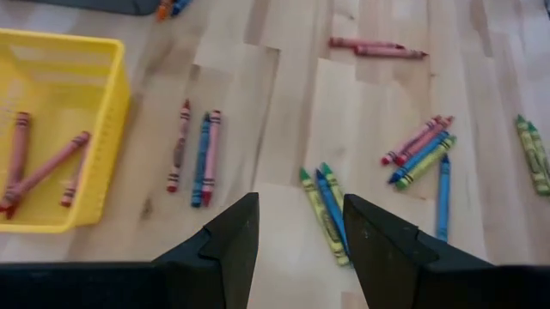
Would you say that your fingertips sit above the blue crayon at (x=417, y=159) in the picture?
No.
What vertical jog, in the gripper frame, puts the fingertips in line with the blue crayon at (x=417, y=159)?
Move the gripper 0.041 metres down.
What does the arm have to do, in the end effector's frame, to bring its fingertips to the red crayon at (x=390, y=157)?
Go 0.100 metres right, 0.038 metres down and 0.159 metres forward.
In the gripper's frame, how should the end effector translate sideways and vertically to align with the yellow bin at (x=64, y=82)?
Move 0.209 metres left and 0.033 metres up.
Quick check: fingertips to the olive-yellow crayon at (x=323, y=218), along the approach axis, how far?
0.113 metres ahead.
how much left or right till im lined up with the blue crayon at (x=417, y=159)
I'd say 0.128 metres right.
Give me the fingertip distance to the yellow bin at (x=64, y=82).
Approximately 0.269 metres.
